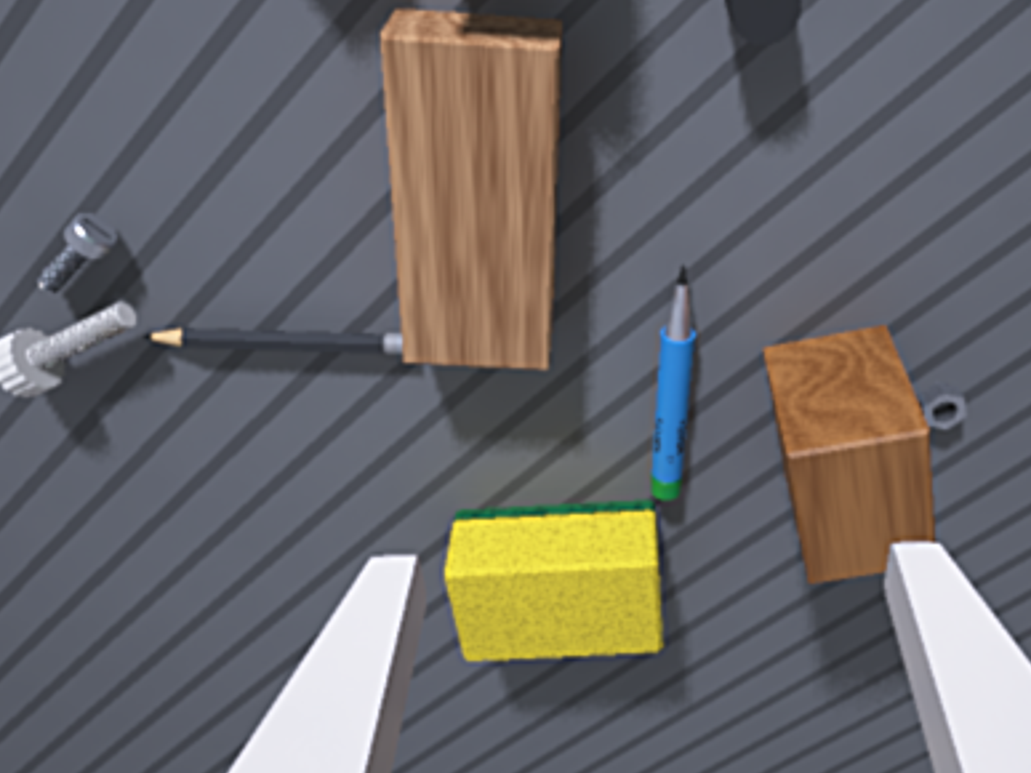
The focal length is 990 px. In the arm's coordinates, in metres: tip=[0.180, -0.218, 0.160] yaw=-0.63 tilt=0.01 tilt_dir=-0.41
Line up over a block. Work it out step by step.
Block: at (472, 185)
Where the gripper would land: (628, 57)
Error right in the image ≈ -0.050 m
Error up in the image ≈ -0.029 m
Image right, in the arm's axes = (cos(yaw), sin(yaw)) = (cos(-0.63), sin(-0.63)) = (0.808, -0.589)
Image up, in the arm's axes = (-sin(yaw), cos(yaw)) = (0.589, 0.808)
Move = error right × image right + error up × image up = -0.050 × (0.808, -0.589) + (-0.029) × (0.589, 0.808) = (-0.057, 0.006) m
Goal = tip + move = (0.180, -0.218) + (-0.057, 0.006) = (0.123, -0.212) m
Length of the move = √((-0.057)² + 0.006²) = 0.057 m
Lined up already (within 0.02 m)? 0.057 ≥ 0.02, so no
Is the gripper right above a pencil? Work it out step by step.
Pencil: at (281, 339)
Where the gripper would land: (628, 57)
Error right in the image ≈ -0.134 m
Error up in the image ≈ -0.098 m
Image right, in the arm's axes = (cos(yaw), sin(yaw)) = (cos(-0.63), sin(-0.63)) = (0.808, -0.589)
Image up, in the arm's axes = (-sin(yaw), cos(yaw)) = (0.589, 0.808)
Move = error right × image right + error up × image up = -0.134 × (0.808, -0.589) + (-0.098) × (0.589, 0.808) = (-0.166, 0.000) m
Goal = tip + move = (0.180, -0.218) + (-0.166, 0.000) = (0.014, -0.218) m
Length of the move = √((-0.166)² + 0.000²) = 0.166 m
Lined up (within 0.02 m)? 0.166 ≥ 0.02, so no
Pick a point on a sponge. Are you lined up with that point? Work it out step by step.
Sponge: at (555, 579)
Where the gripper would land: (628, 57)
Error right in the image ≈ -0.037 m
Error up in the image ≈ -0.199 m
Image right, in the arm's axes = (cos(yaw), sin(yaw)) = (cos(-0.63), sin(-0.63)) = (0.808, -0.589)
Image up, in the arm's axes = (-sin(yaw), cos(yaw)) = (0.589, 0.808)
Move = error right × image right + error up × image up = -0.037 × (0.808, -0.589) + (-0.199) × (0.589, 0.808) = (-0.147, -0.139) m
Goal = tip + move = (0.180, -0.218) + (-0.147, -0.139) = (0.033, -0.357) m
Length of the move = √((-0.147)² + (-0.139)²) = 0.202 m
Lined up (within 0.02 m)? 0.202 ≥ 0.02, so no
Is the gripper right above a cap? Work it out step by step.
Cap: at (763, 1)
Where the gripper would land: (628, 57)
Error right in the image ≈ 0.040 m
Error up in the image ≈ 0.022 m
Image right, in the arm's axes = (cos(yaw), sin(yaw)) = (cos(-0.63), sin(-0.63)) = (0.808, -0.589)
Image up, in the arm's axes = (-sin(yaw), cos(yaw)) = (0.589, 0.808)
Move = error right × image right + error up × image up = 0.040 × (0.808, -0.589) + 0.022 × (0.589, 0.808) = (0.045, -0.006) m
Goal = tip + move = (0.180, -0.218) + (0.045, -0.006) = (0.225, -0.224) m
Length of the move = √(0.045² + (-0.006)²) = 0.045 m
Lined up (within 0.02 m)? 0.045 ≥ 0.02, so no
